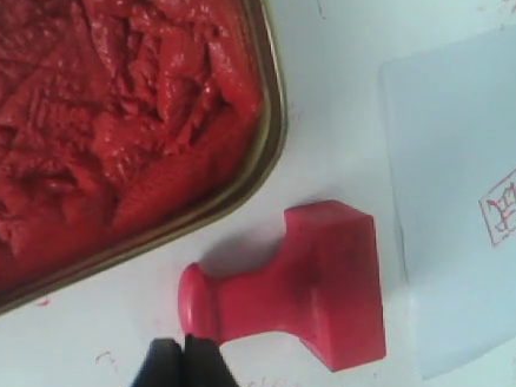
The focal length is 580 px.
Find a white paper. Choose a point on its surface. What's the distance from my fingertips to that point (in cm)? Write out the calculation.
Where the fingertips would meet: pixel (181, 381), depth ≈ 12.0 cm
White paper: pixel (467, 104), depth ≈ 18.1 cm
Forward = object depth - fingertip depth = 18.1 - 12.0 = 6.1 cm
Right of the fingertips ≈ 8.9 cm
Down from the fingertips ≈ -7.0 cm
Distance = sqrt(forward^2 + right^2 + down^2) = sqrt(6.1^2 + 8.9^2 + (-7.0)^2) = 12.9 cm
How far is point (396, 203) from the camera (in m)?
0.179
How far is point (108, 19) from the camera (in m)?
0.133
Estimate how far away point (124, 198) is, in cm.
13.8
